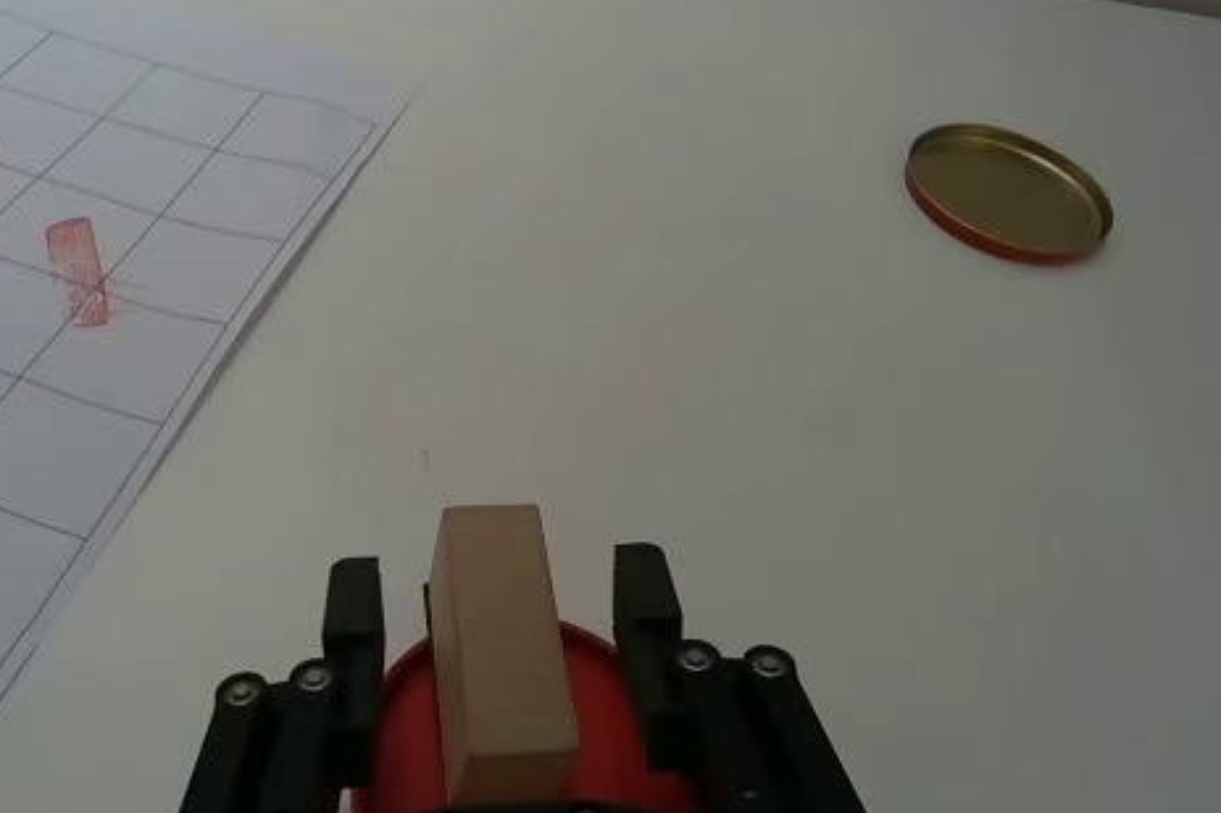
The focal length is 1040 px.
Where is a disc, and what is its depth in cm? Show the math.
Pixel: (1006, 190)
Edges: (911, 147), (1104, 244)
Apparent size = √((1104 − 911)² + (244 − 147)²) = 216 px
True size ≈ 7.2 cm
Depth = focal length × true size ÷ apparent size = 1040 × 7.2 ÷ 216 = 34.7 cm
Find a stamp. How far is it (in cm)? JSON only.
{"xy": [506, 651], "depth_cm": 15.4}
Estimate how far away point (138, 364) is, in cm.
27.7
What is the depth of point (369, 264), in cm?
31.2
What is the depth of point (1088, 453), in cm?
29.9
